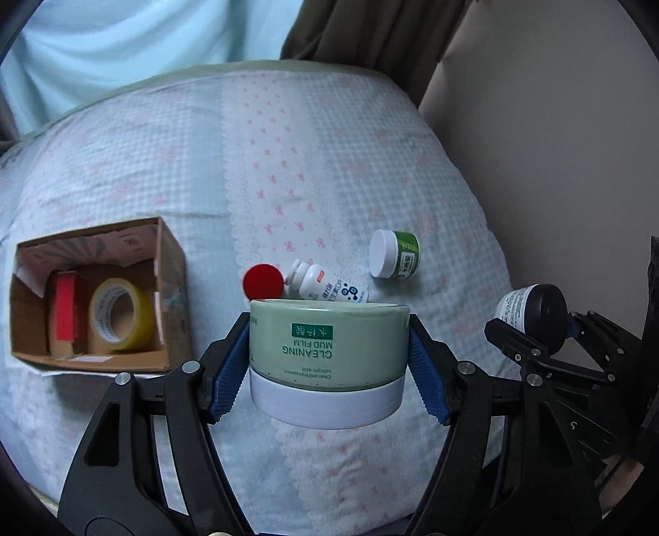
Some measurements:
Query: Need the closer of the pale green jar at [330, 346] and the open cardboard box at [171, 264] to the camera.
Result: pale green jar
Query: Need the closer of the red-capped jar at [262, 281] and the bed at [165, 173] to the camera.
Result: red-capped jar
Query: Need the closer of the black-capped bottle at [531, 309] and the white pill bottle at [325, 285] to the camera.
Result: black-capped bottle
Query: Need the closer of pixel [254, 98] and pixel [321, 445] to the camera.
Result: pixel [321, 445]
Query: Need the closer of pixel [184, 116] and pixel [409, 415] to the camera.
Result: pixel [409, 415]
Query: Need the closer of pixel [480, 437] and pixel [404, 202] to the camera.
Result: pixel [480, 437]
Query: Give me the range from the camera to pixel [496, 172]. Answer in centimeters. Leave out the unit.
Result: 56.9
